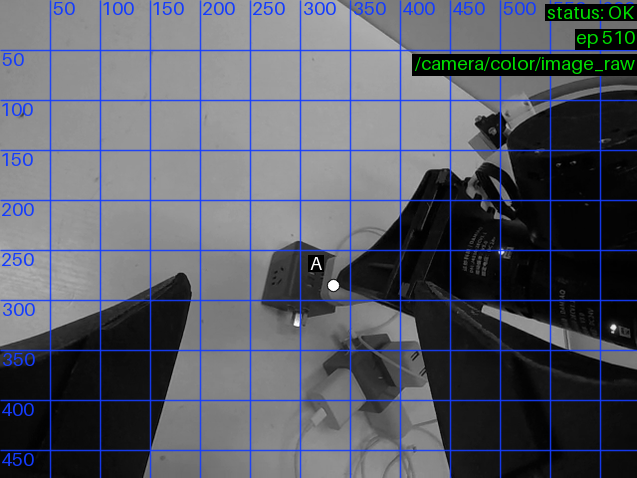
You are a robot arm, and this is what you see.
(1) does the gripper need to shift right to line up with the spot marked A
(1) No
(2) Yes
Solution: 2
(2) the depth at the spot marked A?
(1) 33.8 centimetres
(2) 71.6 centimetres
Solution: 1
